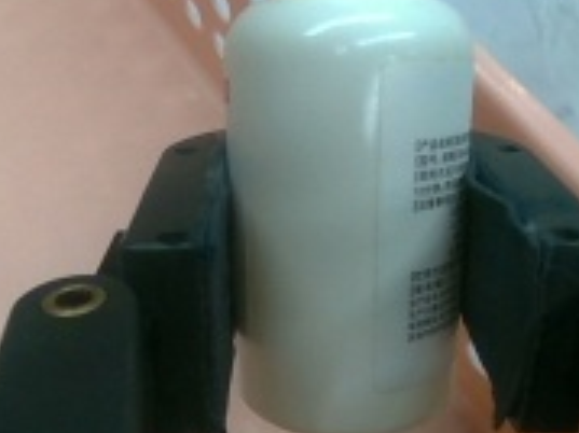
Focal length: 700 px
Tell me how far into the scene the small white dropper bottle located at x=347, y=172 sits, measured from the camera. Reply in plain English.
It's 8.9 centimeters away.
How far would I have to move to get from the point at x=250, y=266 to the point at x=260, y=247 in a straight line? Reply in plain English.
They're about 0.4 centimeters apart.
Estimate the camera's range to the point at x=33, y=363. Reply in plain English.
It's 6.7 centimeters away.
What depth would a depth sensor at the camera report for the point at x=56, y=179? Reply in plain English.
The camera is 19.3 centimeters from the point at x=56, y=179.
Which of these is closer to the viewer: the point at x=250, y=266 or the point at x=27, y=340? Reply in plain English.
the point at x=27, y=340
